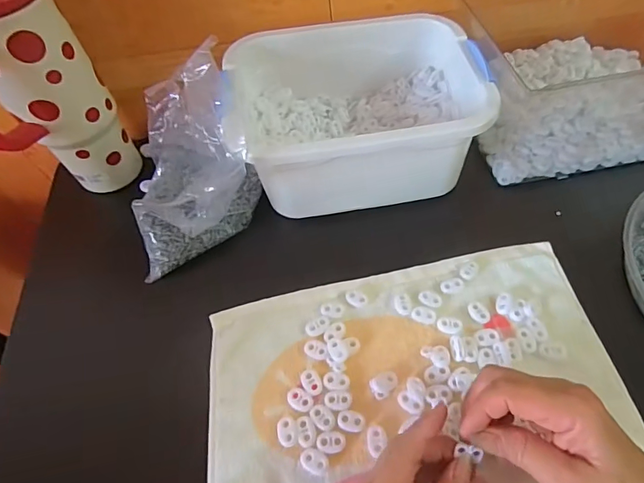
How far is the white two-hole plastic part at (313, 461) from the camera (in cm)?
31.9
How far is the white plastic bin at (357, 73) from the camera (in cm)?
45.7
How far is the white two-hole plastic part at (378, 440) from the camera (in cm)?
32.8
